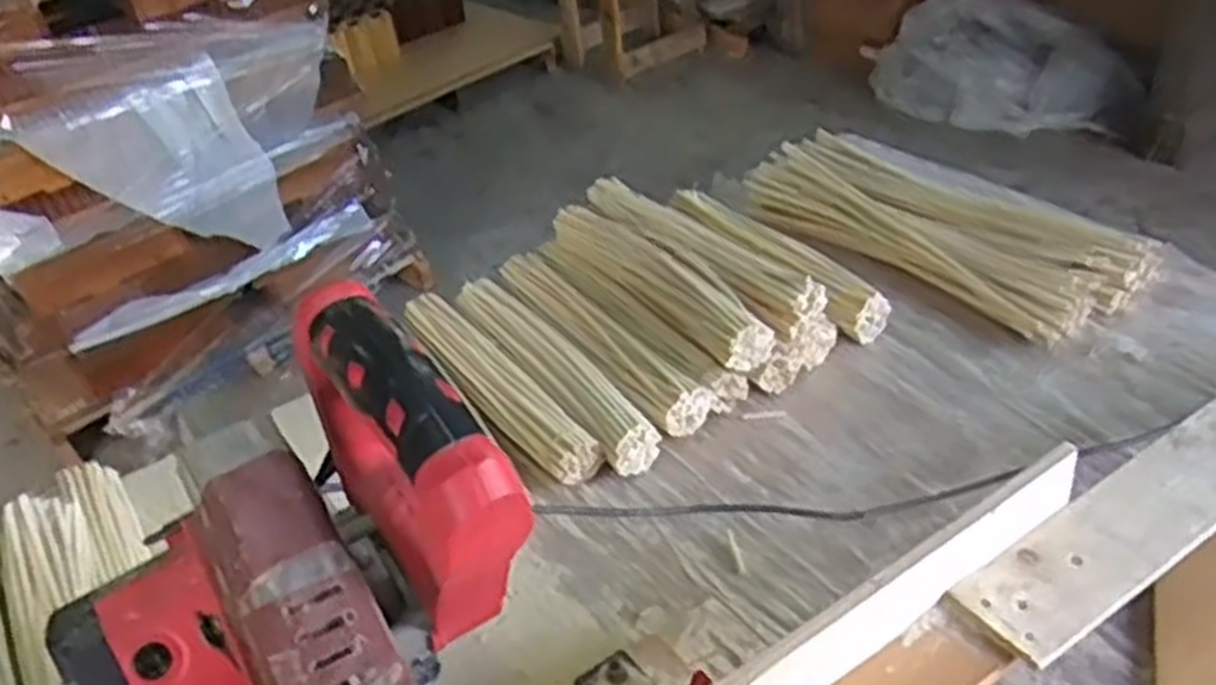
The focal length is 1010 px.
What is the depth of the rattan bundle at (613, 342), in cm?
120.6
